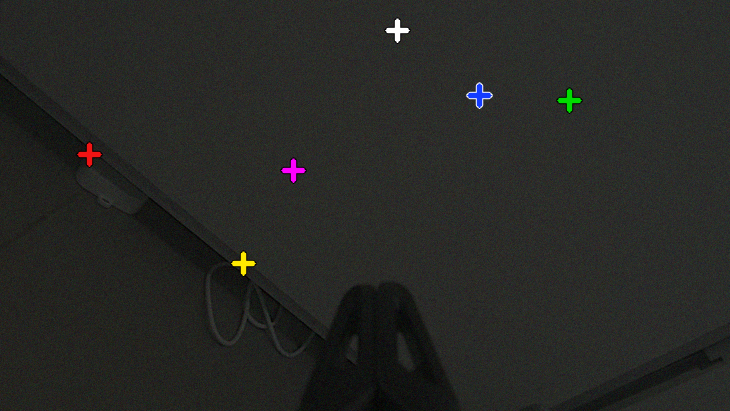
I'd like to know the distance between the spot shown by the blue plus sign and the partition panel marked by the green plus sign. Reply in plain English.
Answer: Best guess: 4.1 in.
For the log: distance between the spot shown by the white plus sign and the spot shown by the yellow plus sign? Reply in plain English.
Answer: Around 15.1 in, point to point.
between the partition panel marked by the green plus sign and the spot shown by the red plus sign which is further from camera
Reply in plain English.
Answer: The spot shown by the red plus sign is deeper.
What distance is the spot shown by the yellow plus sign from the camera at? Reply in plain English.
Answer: It's 30.9 in away.
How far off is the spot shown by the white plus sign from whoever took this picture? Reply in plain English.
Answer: About 24.3 in.
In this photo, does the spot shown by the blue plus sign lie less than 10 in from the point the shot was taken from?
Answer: no
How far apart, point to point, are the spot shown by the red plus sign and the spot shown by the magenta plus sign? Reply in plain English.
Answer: It's about 11.4 in.
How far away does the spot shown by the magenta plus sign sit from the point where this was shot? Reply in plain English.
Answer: That's 28.0 in.
